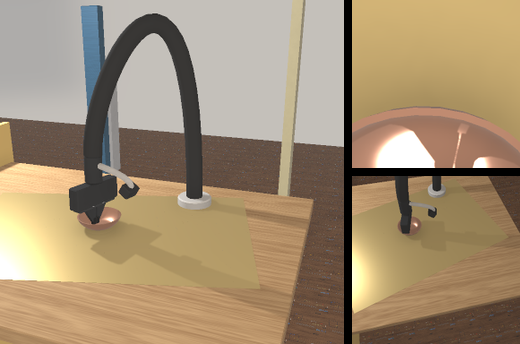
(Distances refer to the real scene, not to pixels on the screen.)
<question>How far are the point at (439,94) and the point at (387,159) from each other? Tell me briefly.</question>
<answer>roughly 4.4 centimetres</answer>
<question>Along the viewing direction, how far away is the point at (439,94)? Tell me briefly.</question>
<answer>About 11.5 centimetres.</answer>
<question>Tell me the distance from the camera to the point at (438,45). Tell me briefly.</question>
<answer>Depth: 10.7 centimetres.</answer>
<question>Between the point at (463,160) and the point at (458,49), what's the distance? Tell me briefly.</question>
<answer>Straight line: 5.6 centimetres.</answer>
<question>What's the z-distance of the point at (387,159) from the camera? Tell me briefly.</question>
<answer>About 12.6 centimetres from the camera.</answer>
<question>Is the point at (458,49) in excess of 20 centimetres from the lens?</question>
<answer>no</answer>
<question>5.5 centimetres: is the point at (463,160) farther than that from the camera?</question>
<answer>yes</answer>
